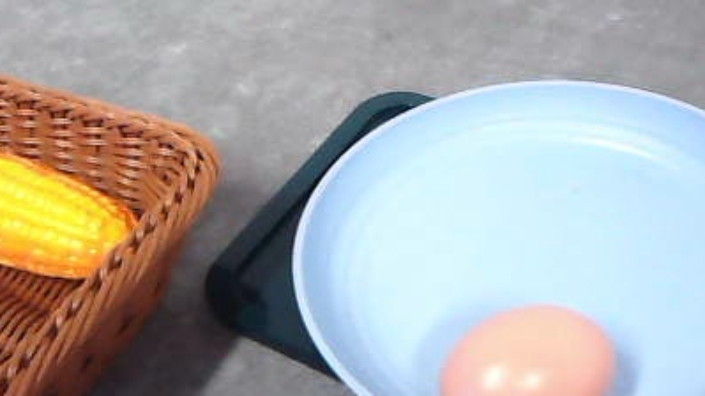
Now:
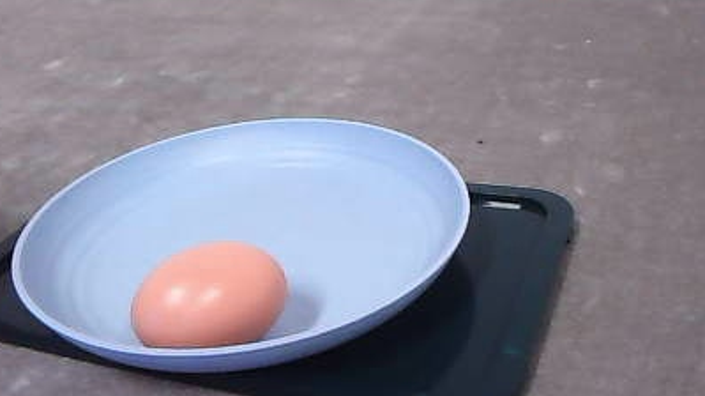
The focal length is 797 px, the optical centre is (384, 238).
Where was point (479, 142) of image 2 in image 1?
out of view
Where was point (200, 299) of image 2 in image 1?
[521, 388]
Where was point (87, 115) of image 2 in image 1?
[318, 22]
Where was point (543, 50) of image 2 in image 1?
out of view
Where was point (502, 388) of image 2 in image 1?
out of view
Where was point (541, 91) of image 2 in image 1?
out of view
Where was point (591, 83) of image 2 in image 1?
out of view
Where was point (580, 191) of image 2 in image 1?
out of view
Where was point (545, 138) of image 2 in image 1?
out of view
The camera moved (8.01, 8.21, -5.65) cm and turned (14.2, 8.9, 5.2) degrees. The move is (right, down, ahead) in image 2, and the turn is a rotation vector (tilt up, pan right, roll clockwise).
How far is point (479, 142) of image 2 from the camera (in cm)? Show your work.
Same point in image 1: out of view, so can't triangulate
Depth by eye ≈ 46.9 cm
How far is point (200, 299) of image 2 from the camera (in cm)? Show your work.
Same point in image 1: (521, 388)
Lens distortion: small
Without the rotation = (521, 388) rotated by (-14.2, -8.9, -5.2) degrees = (424, 594)
Disparity in y = 594 - 299 = 295 px
Pixels from centre = 594 - 238 = 356 px
Depth = (focal length × move down - pixels from centre × move ahead) / disparity = (797 × 8.21 - 356 × (-5.65)) / 295 = (6543.37 - (-2011.4)) / 295 = 8554.77 / 295 = 29.0 cm
